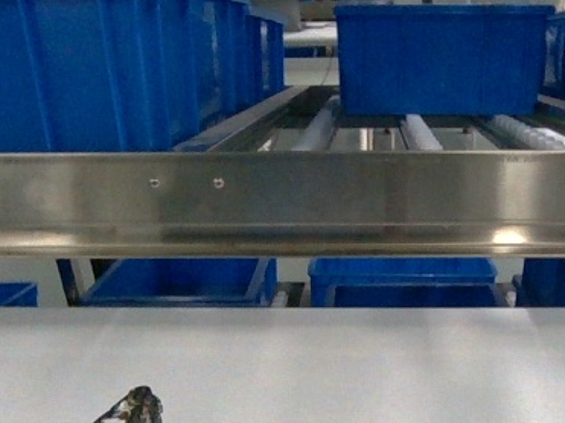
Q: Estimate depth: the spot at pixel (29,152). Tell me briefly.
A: Roughly 58.5cm.
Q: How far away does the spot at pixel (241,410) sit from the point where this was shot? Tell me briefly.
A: Roughly 50.5cm.
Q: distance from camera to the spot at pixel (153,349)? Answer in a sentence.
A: The camera is 59.3cm from the spot at pixel (153,349).
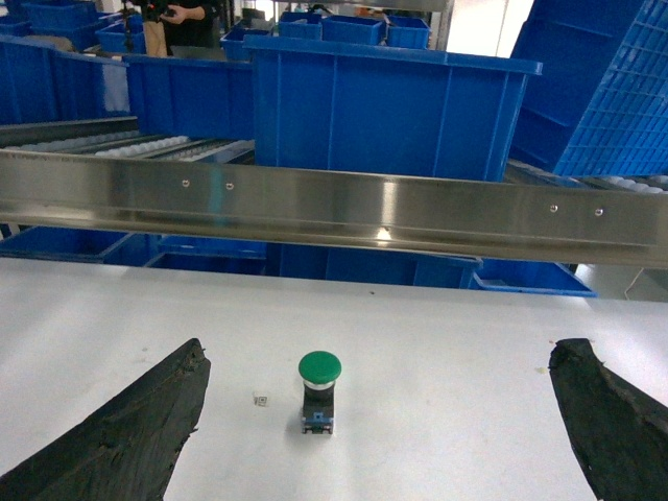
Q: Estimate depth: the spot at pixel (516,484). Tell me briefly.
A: Roughly 36.6cm.
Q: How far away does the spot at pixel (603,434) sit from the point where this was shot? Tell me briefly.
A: Roughly 8.2cm.
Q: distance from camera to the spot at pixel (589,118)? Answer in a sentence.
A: The camera is 65.3cm from the spot at pixel (589,118).
